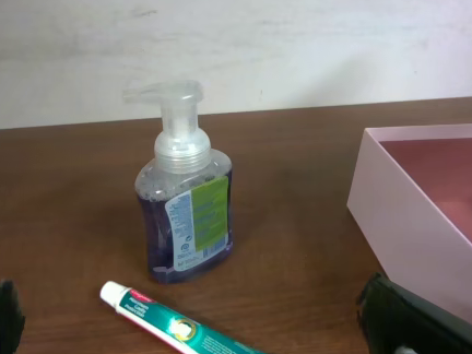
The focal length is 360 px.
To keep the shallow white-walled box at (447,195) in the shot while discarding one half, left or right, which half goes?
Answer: left
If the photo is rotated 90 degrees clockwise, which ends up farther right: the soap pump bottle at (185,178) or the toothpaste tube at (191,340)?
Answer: the soap pump bottle
